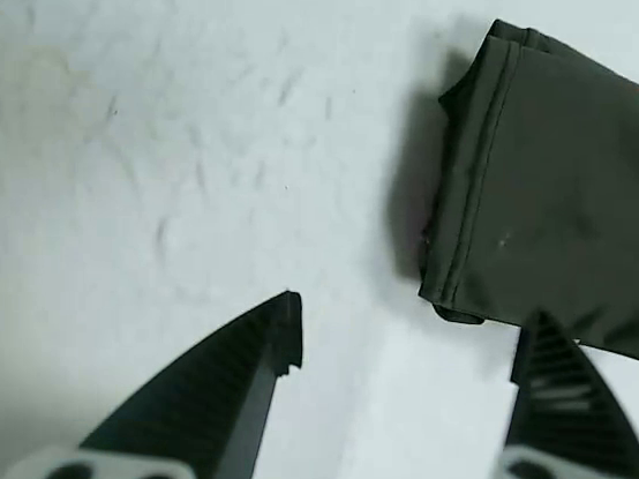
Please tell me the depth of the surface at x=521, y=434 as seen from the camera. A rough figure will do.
The surface at x=521, y=434 sits 0.09 metres from the camera.
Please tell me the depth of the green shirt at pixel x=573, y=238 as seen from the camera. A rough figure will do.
The green shirt at pixel x=573, y=238 sits 0.27 metres from the camera.
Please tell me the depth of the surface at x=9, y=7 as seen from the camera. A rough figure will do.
The surface at x=9, y=7 sits 0.27 metres from the camera.
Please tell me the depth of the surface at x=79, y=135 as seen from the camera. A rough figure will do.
The surface at x=79, y=135 sits 0.28 metres from the camera.
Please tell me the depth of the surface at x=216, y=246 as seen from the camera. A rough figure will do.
The surface at x=216, y=246 sits 0.29 metres from the camera.
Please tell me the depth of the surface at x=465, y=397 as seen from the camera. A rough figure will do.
The surface at x=465, y=397 sits 0.30 metres from the camera.
